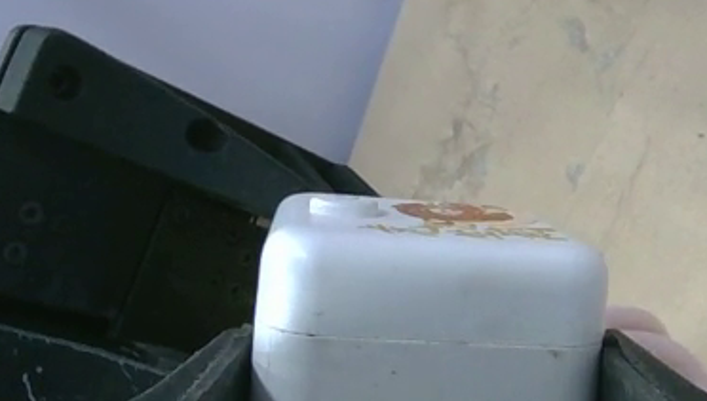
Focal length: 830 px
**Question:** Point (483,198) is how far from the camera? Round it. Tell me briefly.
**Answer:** Point (483,198) is at a depth of 57 cm.

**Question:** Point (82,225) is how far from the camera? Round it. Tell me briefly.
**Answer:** Point (82,225) is at a depth of 21 cm.

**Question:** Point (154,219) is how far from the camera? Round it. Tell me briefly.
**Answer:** Point (154,219) is at a depth of 22 cm.

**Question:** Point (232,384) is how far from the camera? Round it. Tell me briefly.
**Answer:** Point (232,384) is at a depth of 11 cm.

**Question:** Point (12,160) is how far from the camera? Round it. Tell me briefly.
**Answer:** Point (12,160) is at a depth of 20 cm.

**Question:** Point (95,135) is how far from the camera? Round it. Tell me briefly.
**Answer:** Point (95,135) is at a depth of 19 cm.

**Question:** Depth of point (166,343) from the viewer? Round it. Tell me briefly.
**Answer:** The camera is separated from point (166,343) by 22 cm.

